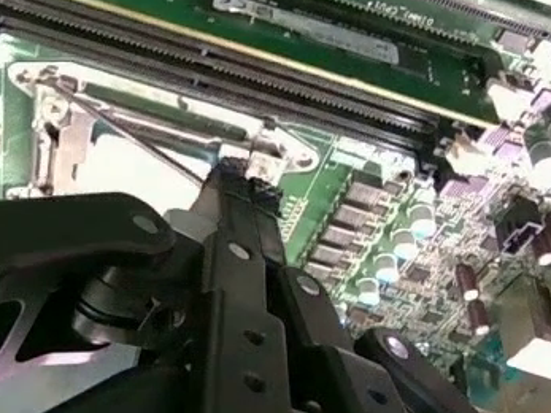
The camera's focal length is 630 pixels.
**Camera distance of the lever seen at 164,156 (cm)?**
20.2

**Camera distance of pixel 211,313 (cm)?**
9.2

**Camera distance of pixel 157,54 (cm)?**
18.5

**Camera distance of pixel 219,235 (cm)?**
12.5

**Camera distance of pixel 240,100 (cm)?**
19.2

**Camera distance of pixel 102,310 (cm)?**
10.3

